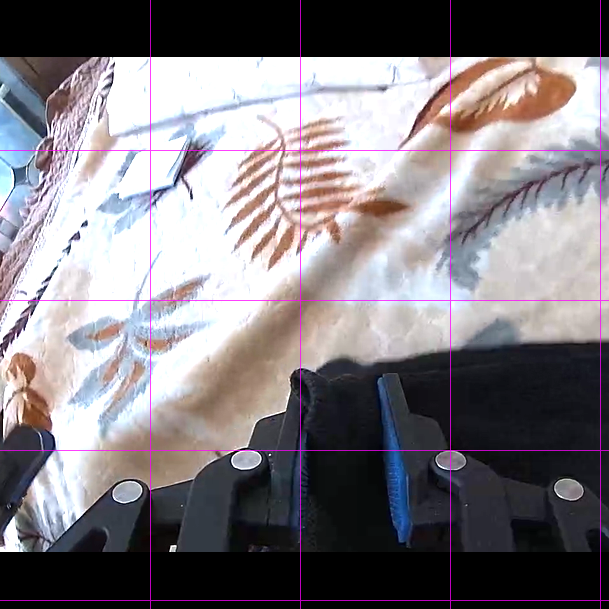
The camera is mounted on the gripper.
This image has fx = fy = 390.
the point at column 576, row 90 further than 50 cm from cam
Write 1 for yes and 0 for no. 0
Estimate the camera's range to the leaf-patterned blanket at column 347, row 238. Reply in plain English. The camera is 23.9 cm from the leaf-patterned blanket at column 347, row 238.
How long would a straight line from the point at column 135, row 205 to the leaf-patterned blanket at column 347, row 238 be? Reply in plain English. Estimated: 25.1 cm.
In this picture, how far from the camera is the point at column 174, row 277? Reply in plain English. 30.1 cm from the camera.
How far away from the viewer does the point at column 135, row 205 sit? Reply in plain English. Roughly 37.3 cm from the viewpoint.
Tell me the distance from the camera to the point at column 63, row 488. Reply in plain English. Depth: 25.6 cm.
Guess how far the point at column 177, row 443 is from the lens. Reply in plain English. Around 22.5 cm.
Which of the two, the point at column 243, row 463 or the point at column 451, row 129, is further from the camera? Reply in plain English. The point at column 451, row 129 lies farther out.
